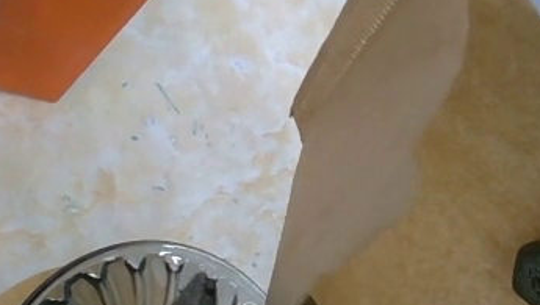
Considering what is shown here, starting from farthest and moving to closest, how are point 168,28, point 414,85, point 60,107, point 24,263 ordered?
point 168,28
point 60,107
point 24,263
point 414,85

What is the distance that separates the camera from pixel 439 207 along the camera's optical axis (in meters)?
0.134

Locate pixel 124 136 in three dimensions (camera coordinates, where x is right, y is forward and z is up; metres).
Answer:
(-0.089, 0.411, 0.009)

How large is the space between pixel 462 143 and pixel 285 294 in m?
0.043

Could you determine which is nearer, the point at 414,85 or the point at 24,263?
the point at 414,85

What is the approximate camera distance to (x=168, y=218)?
40.9cm

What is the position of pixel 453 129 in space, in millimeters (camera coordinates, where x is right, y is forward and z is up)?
(34, 127, 4)

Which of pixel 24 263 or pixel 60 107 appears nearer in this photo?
pixel 24 263

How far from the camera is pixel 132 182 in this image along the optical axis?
403 mm

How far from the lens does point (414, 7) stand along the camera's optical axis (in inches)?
4.86

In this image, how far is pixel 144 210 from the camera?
15.80 inches

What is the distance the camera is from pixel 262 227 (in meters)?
0.445

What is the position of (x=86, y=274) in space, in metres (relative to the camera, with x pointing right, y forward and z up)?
(-0.057, 0.204, -0.038)

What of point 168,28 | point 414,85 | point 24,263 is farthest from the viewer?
point 168,28

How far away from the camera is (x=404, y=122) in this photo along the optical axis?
0.370ft

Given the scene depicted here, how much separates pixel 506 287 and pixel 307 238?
0.045m

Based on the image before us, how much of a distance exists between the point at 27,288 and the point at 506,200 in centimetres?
17.9

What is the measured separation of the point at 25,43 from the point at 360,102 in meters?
0.248

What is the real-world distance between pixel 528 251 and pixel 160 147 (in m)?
0.317

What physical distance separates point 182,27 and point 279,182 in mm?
124

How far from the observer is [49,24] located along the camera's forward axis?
317mm

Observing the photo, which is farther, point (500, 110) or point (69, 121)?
point (69, 121)

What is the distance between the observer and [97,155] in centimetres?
39.7
